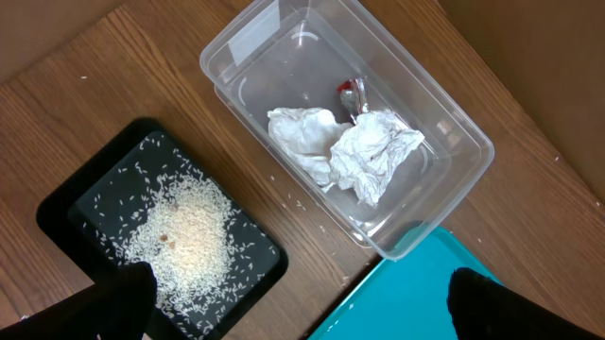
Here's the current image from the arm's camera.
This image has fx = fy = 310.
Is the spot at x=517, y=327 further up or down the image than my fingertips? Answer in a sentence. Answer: The spot at x=517, y=327 is further down in the image.
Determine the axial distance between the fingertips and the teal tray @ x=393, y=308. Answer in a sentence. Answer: Only counting the approach direction, the teal tray @ x=393, y=308 is forward of the fingertip plane by 23.0 cm.
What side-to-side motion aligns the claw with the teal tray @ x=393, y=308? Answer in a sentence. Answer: The left-right offset of the teal tray @ x=393, y=308 with respect to the end effector is 12.7 cm to the right.
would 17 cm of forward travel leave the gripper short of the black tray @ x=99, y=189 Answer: Yes
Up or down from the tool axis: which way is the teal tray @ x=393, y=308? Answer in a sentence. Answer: To aim directly at the teal tray @ x=393, y=308, the end effector must shift, in its own frame, down.
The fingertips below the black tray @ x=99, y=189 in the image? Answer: Yes.
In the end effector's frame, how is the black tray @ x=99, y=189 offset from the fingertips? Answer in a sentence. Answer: The TCP reaches the black tray @ x=99, y=189 after a tool-frame translation of 27.1 cm to the left, 12.8 cm down and 28.1 cm forward.
